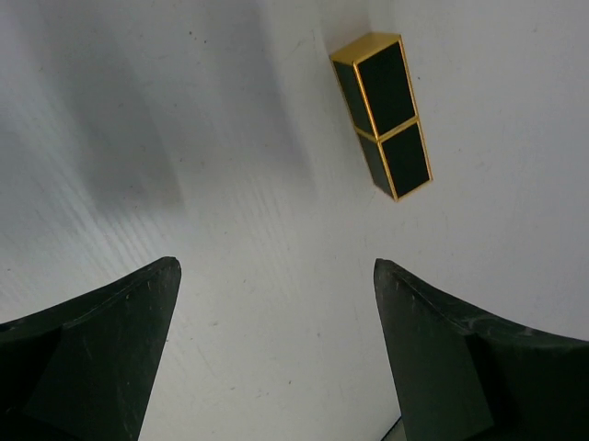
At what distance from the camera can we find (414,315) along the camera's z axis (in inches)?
3.91

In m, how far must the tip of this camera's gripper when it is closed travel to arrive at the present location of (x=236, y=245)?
0.05

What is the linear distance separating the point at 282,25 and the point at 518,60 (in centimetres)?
13.7

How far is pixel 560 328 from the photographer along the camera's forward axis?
377 millimetres

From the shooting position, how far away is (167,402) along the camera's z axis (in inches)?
9.24

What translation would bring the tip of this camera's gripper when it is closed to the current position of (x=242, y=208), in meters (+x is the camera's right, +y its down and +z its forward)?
(-0.018, -0.025, 0.034)

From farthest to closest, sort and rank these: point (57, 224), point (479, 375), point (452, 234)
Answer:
1. point (452, 234)
2. point (57, 224)
3. point (479, 375)

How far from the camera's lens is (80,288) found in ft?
0.57

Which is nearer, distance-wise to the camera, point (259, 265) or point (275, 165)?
point (275, 165)

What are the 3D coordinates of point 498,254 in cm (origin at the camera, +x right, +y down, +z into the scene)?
(16.2, 2.4, 27.6)

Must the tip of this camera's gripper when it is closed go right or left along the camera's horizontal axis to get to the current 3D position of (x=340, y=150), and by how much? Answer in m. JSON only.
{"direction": "right", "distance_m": 0.032}

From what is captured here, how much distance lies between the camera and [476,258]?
26.9 centimetres

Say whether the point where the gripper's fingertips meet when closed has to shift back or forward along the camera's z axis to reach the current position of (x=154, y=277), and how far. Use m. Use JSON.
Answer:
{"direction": "back", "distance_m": 0.026}

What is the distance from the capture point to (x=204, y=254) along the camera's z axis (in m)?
0.19

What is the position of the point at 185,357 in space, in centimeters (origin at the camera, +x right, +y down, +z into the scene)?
(-6.3, 8.2, 22.0)

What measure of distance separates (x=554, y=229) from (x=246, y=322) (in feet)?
0.83

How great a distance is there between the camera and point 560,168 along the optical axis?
0.824 feet

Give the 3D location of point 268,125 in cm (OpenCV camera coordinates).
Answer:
(-0.9, -4.6, 16.8)

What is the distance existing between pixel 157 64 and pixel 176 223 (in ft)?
0.23

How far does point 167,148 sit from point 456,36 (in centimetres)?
15.0

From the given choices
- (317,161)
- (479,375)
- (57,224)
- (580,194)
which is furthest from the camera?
(580,194)

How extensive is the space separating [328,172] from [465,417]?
0.14 m

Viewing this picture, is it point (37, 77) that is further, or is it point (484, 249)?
point (484, 249)

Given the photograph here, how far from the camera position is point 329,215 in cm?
20.4

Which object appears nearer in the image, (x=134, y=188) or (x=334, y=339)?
(x=134, y=188)

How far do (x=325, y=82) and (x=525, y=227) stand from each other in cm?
20.5

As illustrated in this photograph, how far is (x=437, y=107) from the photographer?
0.19m
